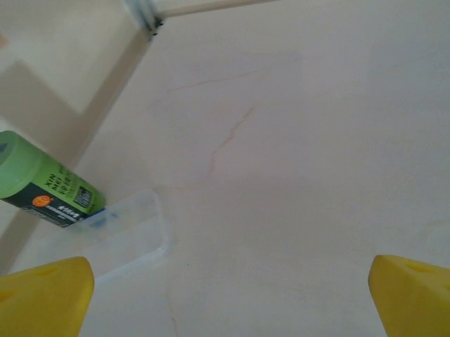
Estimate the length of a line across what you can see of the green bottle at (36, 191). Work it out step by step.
Real size ≈ 4.8 cm
Opposite edges: (24, 210), (57, 161)
Size in the image = √((57 - 24)² + (210 - 161)²) = 59 px
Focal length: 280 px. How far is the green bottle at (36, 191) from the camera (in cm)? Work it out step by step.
Depth = focal length · real size / size in the image = 280 · 4.8 / 59 = 22.8 cm
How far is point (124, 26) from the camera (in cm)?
49.2
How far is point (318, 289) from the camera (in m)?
0.192
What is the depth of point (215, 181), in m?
0.268
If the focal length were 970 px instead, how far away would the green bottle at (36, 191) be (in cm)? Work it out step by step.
Depth = focal length · real size / size in the image = 970 · 4.8 / 59 = 78.9 cm
